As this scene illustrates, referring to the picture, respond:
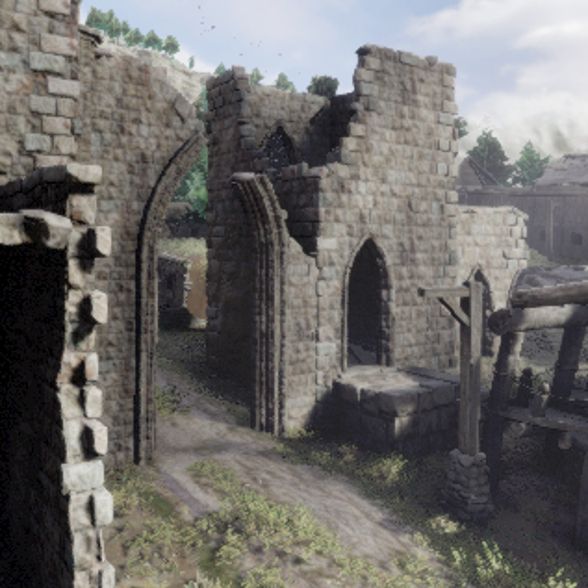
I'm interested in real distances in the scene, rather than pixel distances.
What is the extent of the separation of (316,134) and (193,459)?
47.6 ft

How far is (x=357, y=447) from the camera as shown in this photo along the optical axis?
1605 centimetres

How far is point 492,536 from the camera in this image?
12.8 metres

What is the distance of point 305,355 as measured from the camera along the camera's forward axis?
16799mm

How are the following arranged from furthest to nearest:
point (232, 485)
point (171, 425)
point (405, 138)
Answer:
point (405, 138) > point (171, 425) > point (232, 485)

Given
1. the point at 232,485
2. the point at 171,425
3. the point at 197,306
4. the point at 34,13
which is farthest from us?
the point at 197,306

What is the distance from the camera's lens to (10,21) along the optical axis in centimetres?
1068

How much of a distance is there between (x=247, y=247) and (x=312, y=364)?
4666 mm

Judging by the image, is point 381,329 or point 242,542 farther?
point 381,329

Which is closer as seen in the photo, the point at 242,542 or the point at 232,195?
the point at 242,542

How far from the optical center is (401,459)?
587 inches

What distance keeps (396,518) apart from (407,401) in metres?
3.68

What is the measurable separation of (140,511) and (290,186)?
32.4ft

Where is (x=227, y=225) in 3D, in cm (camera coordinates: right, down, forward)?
(-239, -241, 2024)

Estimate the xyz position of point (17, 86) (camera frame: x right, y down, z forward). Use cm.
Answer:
(-555, -417, 1088)

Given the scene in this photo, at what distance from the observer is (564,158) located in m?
56.5

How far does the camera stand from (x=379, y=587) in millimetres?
10540

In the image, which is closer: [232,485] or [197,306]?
[232,485]

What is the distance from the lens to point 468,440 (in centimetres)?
1338

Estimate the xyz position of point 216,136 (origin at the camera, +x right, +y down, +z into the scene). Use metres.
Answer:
(-2.85, -5.67, 20.60)

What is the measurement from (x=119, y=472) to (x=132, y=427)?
981 millimetres

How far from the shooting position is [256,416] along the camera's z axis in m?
16.1

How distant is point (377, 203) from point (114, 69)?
349 inches
